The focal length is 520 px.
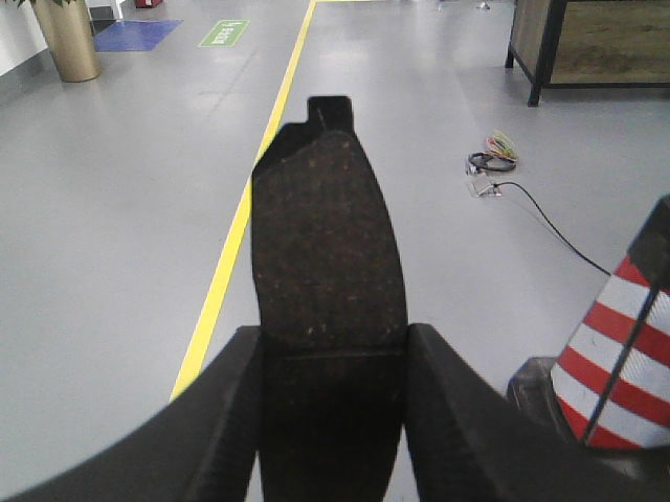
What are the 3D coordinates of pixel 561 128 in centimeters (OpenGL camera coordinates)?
(113.8, 53.4, -260.4)

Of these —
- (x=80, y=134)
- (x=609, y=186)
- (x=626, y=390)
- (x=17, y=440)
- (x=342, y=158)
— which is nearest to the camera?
(x=342, y=158)

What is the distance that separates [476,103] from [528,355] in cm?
181.9

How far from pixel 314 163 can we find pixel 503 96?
308.7 centimetres

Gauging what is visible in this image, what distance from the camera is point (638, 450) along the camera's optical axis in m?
1.102

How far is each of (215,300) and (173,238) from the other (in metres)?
0.404

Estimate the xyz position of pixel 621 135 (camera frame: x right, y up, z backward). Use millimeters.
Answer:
(1393, 483, -2528)

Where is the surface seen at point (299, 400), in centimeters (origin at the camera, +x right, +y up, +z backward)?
(-0.8, -3.8, -11.9)

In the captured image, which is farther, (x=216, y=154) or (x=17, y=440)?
(x=216, y=154)

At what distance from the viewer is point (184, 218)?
2017mm

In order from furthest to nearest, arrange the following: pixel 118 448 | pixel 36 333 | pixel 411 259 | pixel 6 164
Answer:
pixel 6 164
pixel 411 259
pixel 36 333
pixel 118 448

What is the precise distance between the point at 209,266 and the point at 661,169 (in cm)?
194.4

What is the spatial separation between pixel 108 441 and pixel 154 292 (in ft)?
1.770

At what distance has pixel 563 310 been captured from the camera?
1.580 meters

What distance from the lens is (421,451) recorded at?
4.14 inches

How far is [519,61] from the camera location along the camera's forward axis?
10.003 feet

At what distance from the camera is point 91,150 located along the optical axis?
8.287 ft

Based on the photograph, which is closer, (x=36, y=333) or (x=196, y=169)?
(x=36, y=333)

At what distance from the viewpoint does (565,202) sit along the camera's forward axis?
206.4 cm

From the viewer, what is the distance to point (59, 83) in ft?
10.877

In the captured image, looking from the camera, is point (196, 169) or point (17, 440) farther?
point (196, 169)

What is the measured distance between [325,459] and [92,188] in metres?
2.352

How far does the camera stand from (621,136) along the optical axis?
2.518 metres
